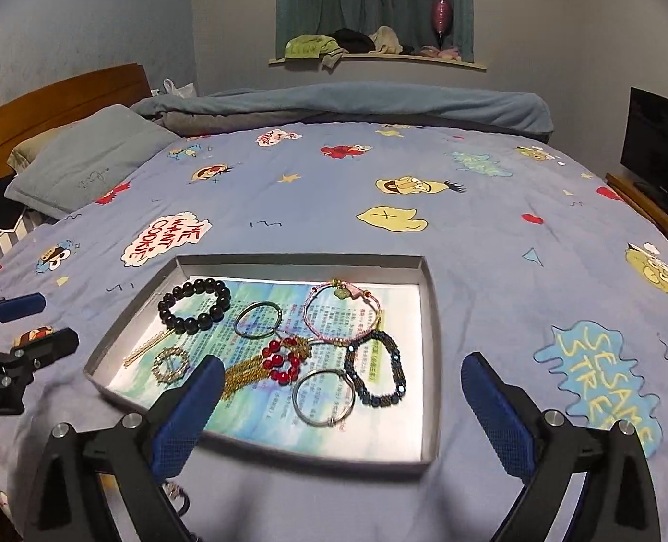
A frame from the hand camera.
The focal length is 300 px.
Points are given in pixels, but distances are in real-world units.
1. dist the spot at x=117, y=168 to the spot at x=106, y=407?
867 mm
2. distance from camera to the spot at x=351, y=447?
168 mm
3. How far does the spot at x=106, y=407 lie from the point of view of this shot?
190 mm
